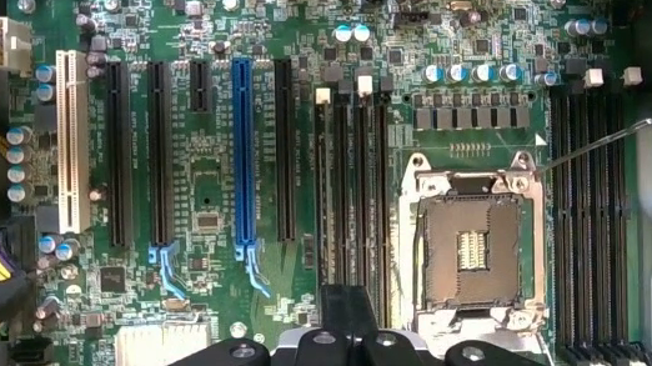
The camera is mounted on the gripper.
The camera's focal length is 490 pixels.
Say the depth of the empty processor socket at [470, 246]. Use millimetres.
Around 253mm.
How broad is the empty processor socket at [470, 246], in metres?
roughly 0.05m
